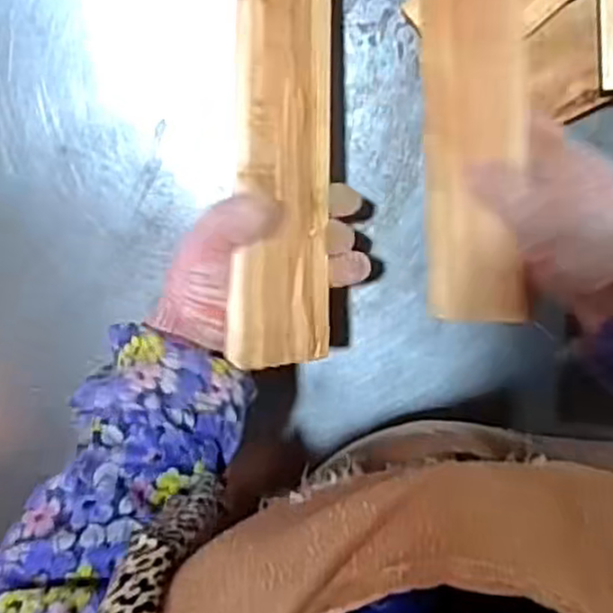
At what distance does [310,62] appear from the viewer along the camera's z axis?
1.529ft

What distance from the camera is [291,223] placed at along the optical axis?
0.465 meters

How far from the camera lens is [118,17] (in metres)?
0.554

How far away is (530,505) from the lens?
280 millimetres

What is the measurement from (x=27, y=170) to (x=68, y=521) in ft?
0.949

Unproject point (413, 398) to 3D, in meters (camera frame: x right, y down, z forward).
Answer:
(0.091, 0.070, 0.609)

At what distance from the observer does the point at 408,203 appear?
57.1 centimetres

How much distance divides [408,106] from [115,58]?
23.8 centimetres

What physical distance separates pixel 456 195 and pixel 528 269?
7.3cm

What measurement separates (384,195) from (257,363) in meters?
0.197

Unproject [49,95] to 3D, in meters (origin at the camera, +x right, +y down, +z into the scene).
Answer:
(-0.202, -0.172, 0.564)

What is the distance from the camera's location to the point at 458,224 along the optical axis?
47.2 cm

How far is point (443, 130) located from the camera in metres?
0.475

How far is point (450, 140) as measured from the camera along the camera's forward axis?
1.543 ft

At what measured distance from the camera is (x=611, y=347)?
40.9cm

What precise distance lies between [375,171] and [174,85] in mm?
177

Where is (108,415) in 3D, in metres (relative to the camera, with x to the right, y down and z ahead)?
(-0.113, 0.058, 0.440)
